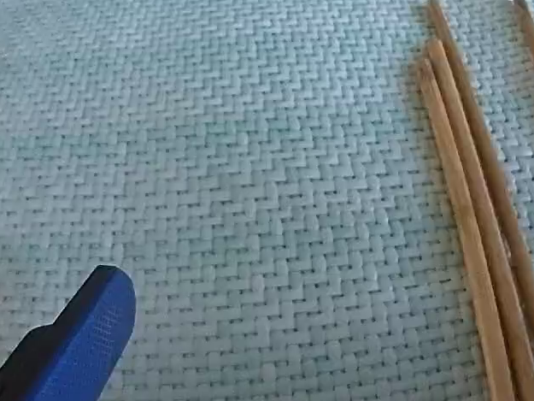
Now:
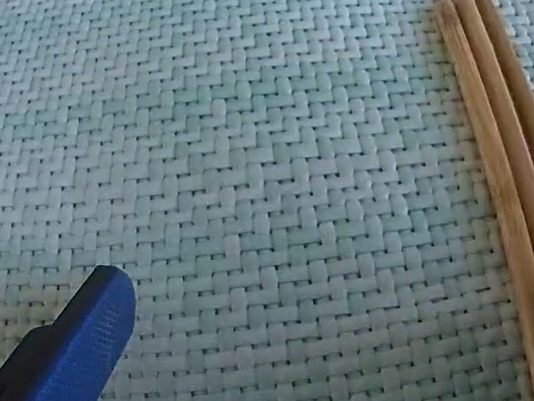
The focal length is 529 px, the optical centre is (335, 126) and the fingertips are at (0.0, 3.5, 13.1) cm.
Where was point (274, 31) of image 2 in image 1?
[286, 79]
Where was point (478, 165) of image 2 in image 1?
[444, 188]
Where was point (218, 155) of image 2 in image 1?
[242, 175]
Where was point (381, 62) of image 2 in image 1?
[370, 107]
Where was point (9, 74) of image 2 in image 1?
[64, 102]
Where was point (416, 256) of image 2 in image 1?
[394, 254]
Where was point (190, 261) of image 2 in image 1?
[221, 255]
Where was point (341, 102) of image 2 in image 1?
[338, 137]
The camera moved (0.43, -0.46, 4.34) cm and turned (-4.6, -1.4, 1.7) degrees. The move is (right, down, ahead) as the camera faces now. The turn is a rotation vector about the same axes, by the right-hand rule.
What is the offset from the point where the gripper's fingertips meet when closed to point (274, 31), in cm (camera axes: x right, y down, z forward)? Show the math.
In image 1: (286, 79)
Lens distortion: small
Without the rotation = (286, 79) rotated by (4.6, 1.4, -1.7) degrees = (297, 37)
Parallax in x = 297 - 274 = 23 px
Pixels from centre = 297 - 335 = -38 px
Depth = (focal length · move right - pixels from centre · move ahead) / parallax = (529 · 0.43 - (-38) · 4.34) / 23 = (227.47 - (-164.92)) / 23 = 392.39 / 23 = 17.1 cm
Right of the camera = (x - centre x) · depth / focal length = (274 - 335) · 17.1 / 529 = -2.0 cm
Down from the camera = (y - centre y) · depth / focal length = (31 - 126) · 17.1 / 529 = -3.1 cm
From the fingertips = (right, down, depth) - fingertips = (-2.0, -3.1, 17.1) - (0.0, 3.5, 13.1) = (-2.0, -6.6, 4.0) cm
Between the fingers? no
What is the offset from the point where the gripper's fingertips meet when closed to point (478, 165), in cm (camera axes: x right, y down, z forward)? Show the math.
In image 1: (444, 188)
Lens distortion: small
Without the rotation = (444, 188) rotated by (4.6, 1.4, -1.7) degrees = (458, 142)
Parallax in y = 142 - 165 = -23 px
Pixels from centre = 142 - 126 = 16 px
Depth = (focal length · move down - pixels from centre · move ahead) / parallax = (529 · (-0.46) - 16 · 4.34) / (-23) = (-243.34 - 69.44) / (-23) = -312.78 / (-23) = 13.6 cm
Right of the camera = (x - centre x) · depth / focal length = (478 - 335) · 13.6 / 529 = 3.7 cm
Down from the camera = (y - centre y) · depth / focal length = (165 - 126) · 13.6 / 529 = 1.0 cm
From the fingertips = (right, down, depth) - fingertips = (3.7, 1.0, 13.6) - (0.0, 3.5, 13.1) = (3.7, -2.5, 0.5) cm
Between the fingers? no
